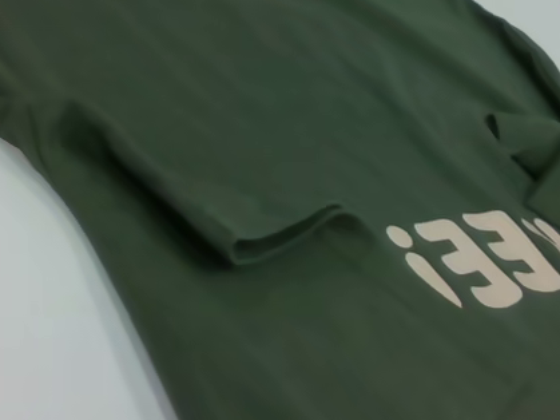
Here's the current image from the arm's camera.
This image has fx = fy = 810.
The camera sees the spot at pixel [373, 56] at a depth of 528 mm.
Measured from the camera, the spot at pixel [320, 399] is 270 mm away.
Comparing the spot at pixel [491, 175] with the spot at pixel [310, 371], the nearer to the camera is the spot at pixel [310, 371].
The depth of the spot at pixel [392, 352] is 307 mm.
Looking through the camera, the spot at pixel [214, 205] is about 298 mm away.
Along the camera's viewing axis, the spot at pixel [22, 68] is 335 mm out.
